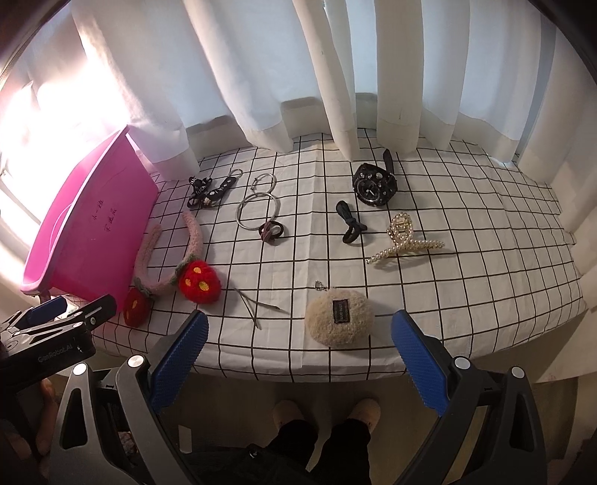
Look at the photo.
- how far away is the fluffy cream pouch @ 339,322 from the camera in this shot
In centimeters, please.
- 22.5 centimeters.
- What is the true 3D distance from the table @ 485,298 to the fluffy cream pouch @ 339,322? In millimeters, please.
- 212 millimeters.
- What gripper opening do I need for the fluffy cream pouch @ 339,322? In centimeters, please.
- 7.2 centimeters.
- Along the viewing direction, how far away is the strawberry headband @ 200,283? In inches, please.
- 11.1 inches.
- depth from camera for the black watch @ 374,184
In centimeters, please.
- 29.8 centimeters.
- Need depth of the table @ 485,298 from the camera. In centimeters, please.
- 23.4 centimeters.
